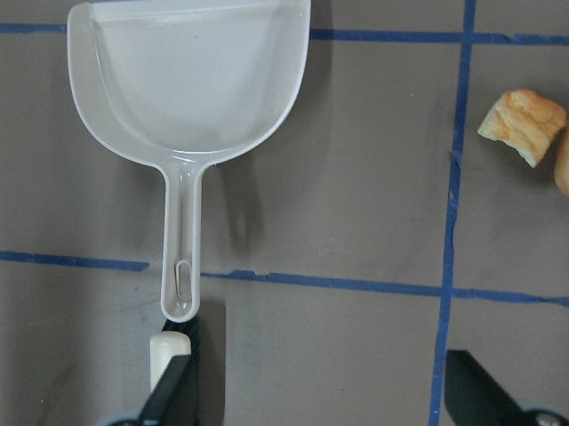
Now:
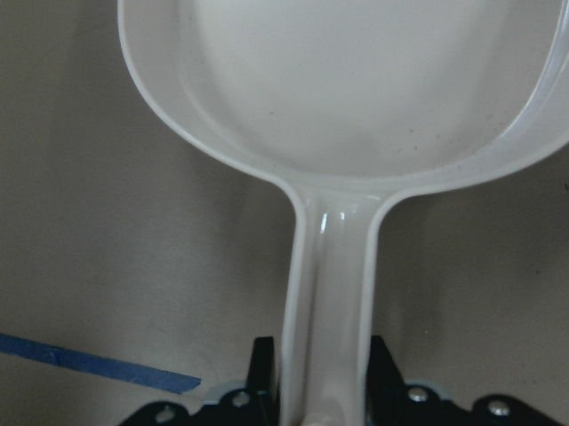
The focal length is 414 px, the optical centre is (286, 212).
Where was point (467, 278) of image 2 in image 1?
[272, 196]
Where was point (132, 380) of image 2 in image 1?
[116, 268]
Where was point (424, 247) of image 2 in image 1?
[250, 183]
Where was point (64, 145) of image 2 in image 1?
[57, 151]
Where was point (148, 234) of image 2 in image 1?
[111, 194]
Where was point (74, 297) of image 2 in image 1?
[79, 231]
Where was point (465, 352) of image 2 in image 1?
[274, 233]
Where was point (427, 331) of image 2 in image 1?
[255, 225]
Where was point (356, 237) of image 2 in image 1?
[190, 186]
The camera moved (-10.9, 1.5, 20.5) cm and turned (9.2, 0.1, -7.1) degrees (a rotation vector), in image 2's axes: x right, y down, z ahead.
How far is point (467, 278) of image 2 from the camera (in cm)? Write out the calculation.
Match in image 1: (272, 196)
Lens distortion: small
Corrected for the turn = (272, 196) rotated by (-9.2, -0.1, 7.1) degrees = (269, 261)
Disparity in x = 269 − 467 = -198 px
Pixels from centre = 269 − 286 = -17 px
Depth = (focal length × move right − pixels from centre × move ahead) ÷ disparity = (414 × (-10.9) − (-17) × 20.5) ÷ (-198) = (-4512.6 − (-348.5)) ÷ (-198) = -4164.1 ÷ (-198) = 21.0 cm
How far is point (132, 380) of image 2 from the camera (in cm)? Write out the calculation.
Match in image 1: (116, 268)
Lens distortion: small
Corrected for the turn = (116, 268) rotated by (-9.2, -0.1, 7.1) degrees = (100, 315)
Disparity in y = 315 − 380 = -65 px
Pixels from centre = 315 − 212 = 103 px
Depth = (focal length × move down − pixels from centre × move ahead) ÷ disparity = (414 × 1.5 − 103 × 20.5) ÷ (-65) = (621 − 2111.5) ÷ (-65) = -1490.5 ÷ (-65) = 22.9 cm
